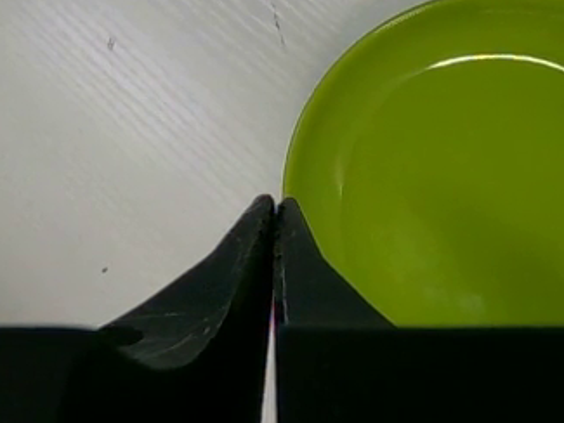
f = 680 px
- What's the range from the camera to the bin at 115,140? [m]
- I can't tell, because I don't see any bin.
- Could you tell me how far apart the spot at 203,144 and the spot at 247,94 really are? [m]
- It's about 0.028 m.
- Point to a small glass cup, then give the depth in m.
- I don't see a small glass cup.
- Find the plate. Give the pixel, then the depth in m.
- 530,174, 0.231 m
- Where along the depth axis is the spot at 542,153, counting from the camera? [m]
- 0.228 m from the camera.
